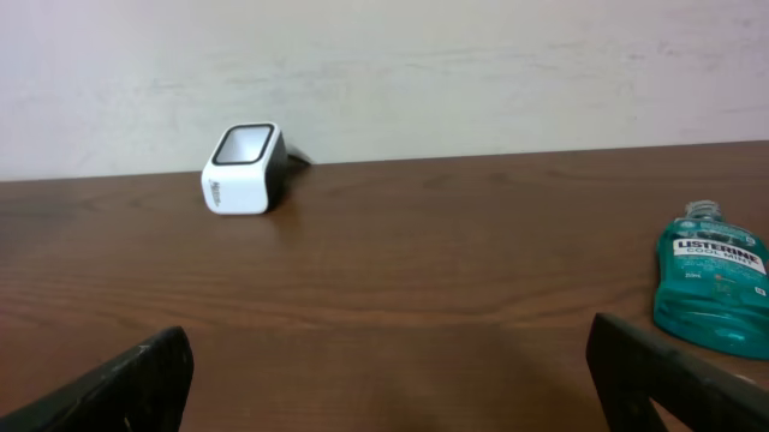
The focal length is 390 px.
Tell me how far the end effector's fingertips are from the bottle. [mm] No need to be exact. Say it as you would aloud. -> three hundred two millimetres
